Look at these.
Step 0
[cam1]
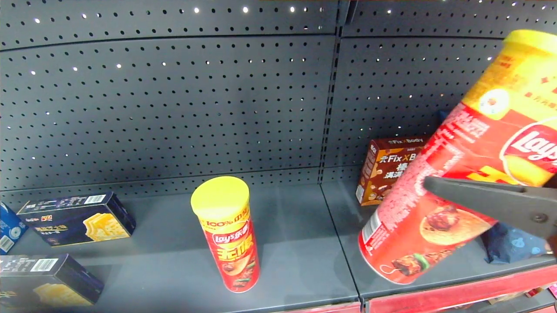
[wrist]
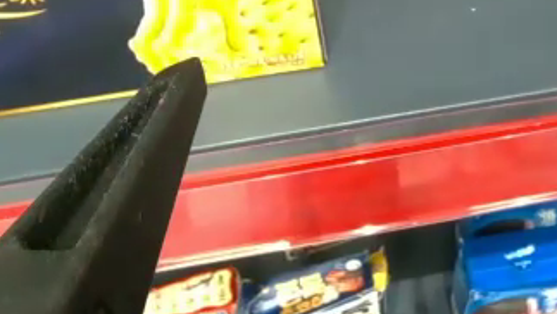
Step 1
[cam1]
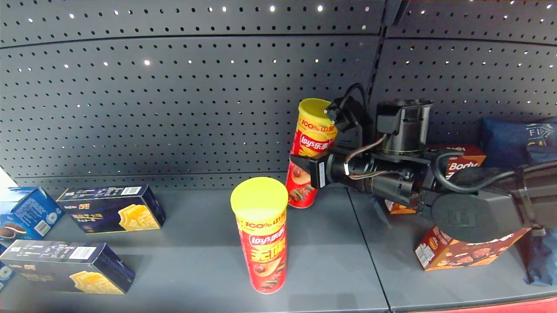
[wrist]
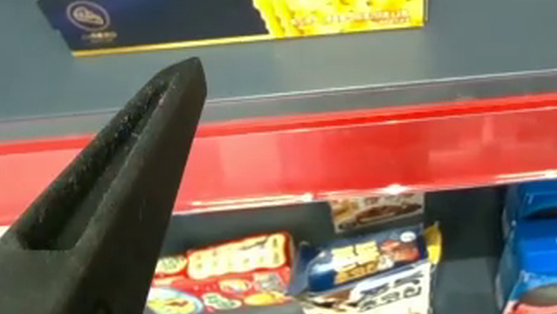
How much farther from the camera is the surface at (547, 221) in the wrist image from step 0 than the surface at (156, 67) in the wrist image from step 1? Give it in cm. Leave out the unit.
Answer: 23.7
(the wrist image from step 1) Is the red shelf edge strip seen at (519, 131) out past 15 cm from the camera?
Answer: Yes
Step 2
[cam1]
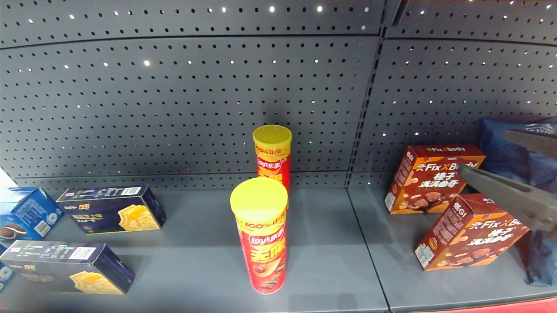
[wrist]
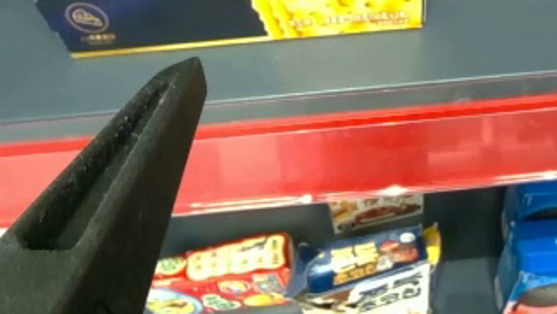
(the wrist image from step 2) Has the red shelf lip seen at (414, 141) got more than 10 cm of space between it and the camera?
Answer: Yes
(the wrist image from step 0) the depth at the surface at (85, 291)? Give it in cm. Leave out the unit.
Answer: 8.1
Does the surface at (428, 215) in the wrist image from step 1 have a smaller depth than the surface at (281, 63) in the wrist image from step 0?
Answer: No
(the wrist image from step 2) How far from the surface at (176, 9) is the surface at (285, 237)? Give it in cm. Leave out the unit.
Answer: 34.5
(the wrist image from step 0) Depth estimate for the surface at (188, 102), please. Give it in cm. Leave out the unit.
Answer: 12.0
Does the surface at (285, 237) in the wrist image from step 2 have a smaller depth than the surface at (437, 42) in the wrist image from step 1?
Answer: No
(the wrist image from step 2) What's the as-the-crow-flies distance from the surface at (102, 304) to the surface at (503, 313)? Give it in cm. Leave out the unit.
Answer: 51.8
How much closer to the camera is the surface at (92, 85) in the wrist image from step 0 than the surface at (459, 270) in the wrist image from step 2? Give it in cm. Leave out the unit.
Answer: 34.2
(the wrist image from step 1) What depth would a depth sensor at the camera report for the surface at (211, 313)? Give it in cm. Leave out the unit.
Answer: 60.1
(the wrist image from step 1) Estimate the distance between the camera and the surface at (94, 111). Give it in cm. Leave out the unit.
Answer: 24.3
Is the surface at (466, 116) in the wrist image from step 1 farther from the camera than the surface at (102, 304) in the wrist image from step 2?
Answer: Yes
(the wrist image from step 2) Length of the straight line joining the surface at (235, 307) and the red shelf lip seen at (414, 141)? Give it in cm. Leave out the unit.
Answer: 40.3
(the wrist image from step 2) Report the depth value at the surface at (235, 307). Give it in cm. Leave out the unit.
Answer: 58.8
